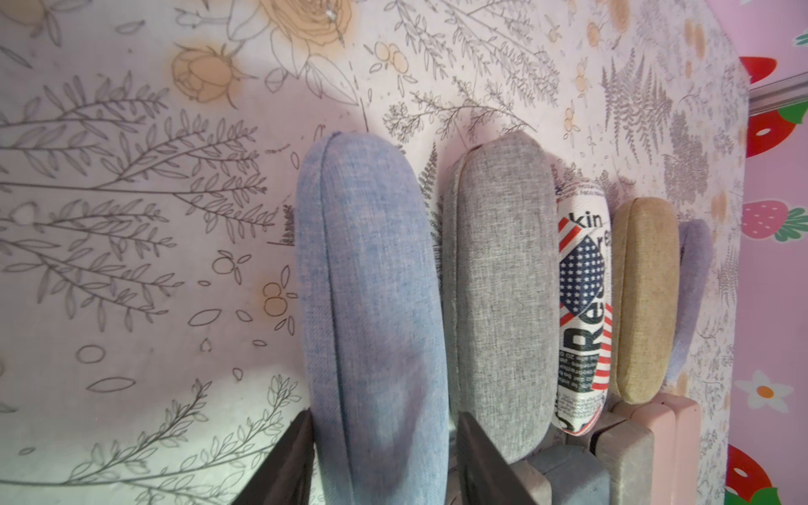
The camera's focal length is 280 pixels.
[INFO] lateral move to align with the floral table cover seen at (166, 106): Left 8 centimeters
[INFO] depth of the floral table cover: 10 centimeters
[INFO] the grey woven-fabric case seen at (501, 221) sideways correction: Right 5 centimeters
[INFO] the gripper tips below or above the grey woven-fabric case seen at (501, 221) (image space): Below
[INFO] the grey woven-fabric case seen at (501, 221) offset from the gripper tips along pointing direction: 7 centimeters
